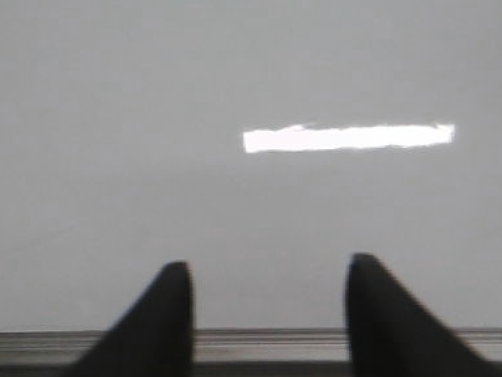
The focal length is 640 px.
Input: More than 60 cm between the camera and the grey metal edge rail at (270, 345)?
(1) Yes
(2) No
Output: 2
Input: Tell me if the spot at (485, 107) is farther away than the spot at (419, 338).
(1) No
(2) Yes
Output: 2
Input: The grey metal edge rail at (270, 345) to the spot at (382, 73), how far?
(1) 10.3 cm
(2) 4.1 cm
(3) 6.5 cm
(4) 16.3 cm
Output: 4
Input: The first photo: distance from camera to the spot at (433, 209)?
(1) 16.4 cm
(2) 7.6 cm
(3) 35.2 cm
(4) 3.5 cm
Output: 3
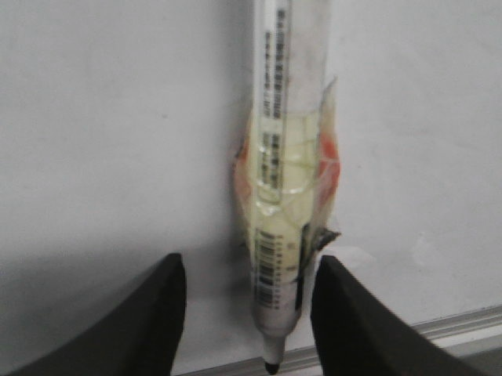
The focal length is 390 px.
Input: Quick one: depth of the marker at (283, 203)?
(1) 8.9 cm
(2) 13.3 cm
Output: 1
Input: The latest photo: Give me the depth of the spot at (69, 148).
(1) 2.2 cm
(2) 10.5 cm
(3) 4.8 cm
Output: 2
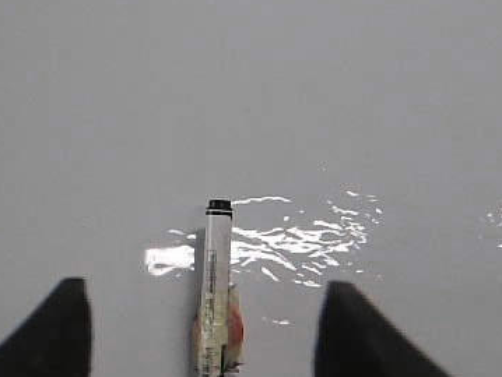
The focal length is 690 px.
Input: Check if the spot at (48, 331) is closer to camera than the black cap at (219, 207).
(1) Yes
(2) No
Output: 1
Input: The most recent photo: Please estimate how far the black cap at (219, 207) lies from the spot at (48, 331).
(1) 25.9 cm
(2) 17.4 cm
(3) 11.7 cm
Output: 1
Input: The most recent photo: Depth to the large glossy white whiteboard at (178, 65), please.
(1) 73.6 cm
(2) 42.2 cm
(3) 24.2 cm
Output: 2
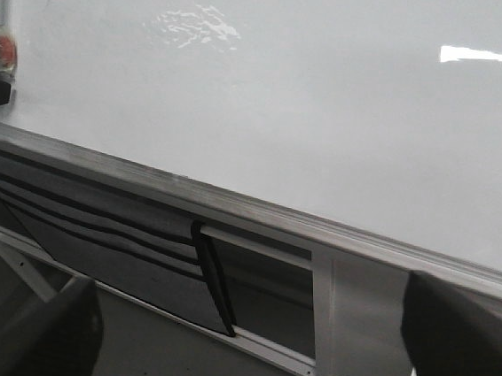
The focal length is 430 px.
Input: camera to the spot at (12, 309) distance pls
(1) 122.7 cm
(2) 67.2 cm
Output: 1
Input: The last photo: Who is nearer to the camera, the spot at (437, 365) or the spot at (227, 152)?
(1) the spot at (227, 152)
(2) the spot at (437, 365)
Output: 2
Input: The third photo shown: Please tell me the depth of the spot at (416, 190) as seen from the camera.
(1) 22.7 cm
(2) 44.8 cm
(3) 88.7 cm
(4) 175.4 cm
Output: 2
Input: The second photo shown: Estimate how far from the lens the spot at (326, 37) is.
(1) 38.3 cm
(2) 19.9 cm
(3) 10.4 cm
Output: 3
